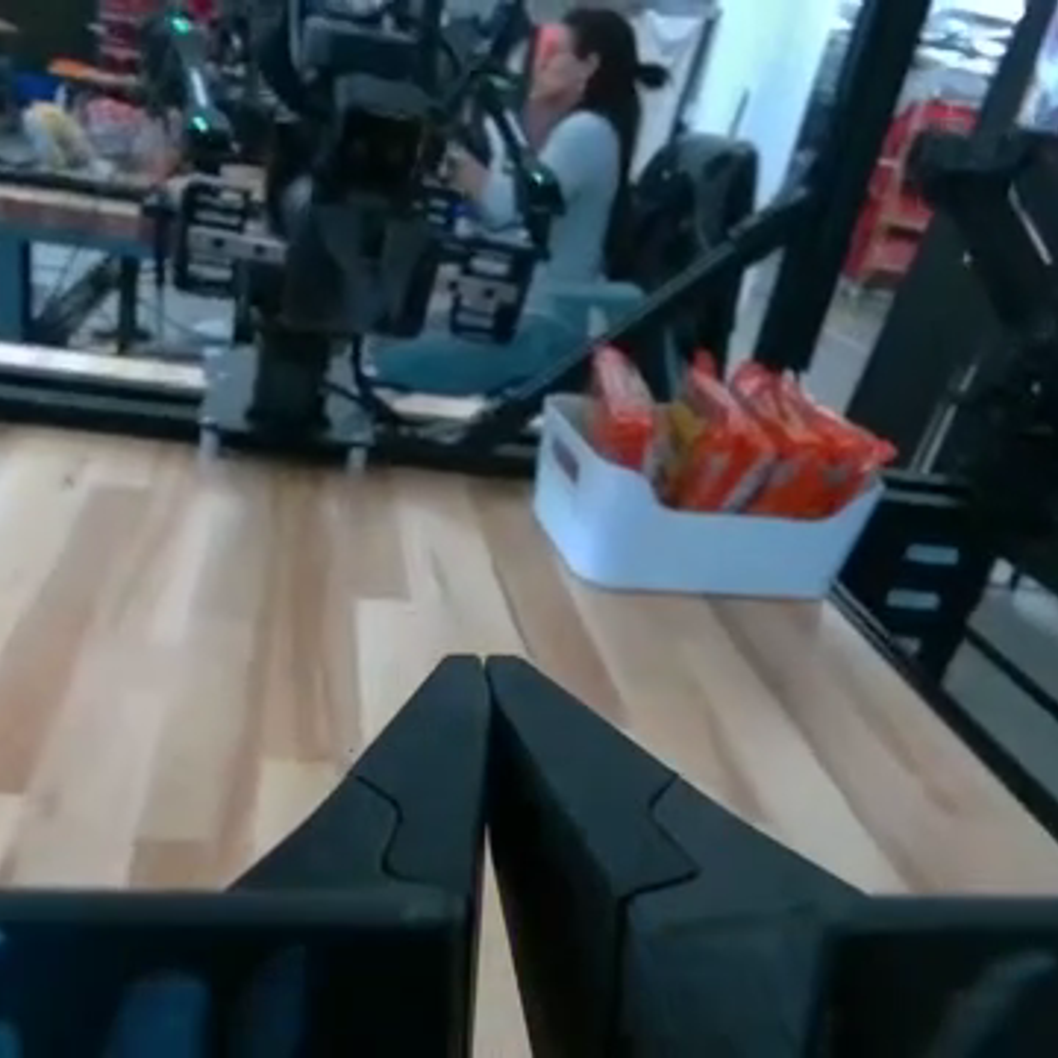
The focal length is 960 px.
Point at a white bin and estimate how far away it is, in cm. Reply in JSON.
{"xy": [639, 545], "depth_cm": 57.4}
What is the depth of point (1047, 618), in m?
2.659
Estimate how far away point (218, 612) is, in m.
0.497
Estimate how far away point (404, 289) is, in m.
0.454
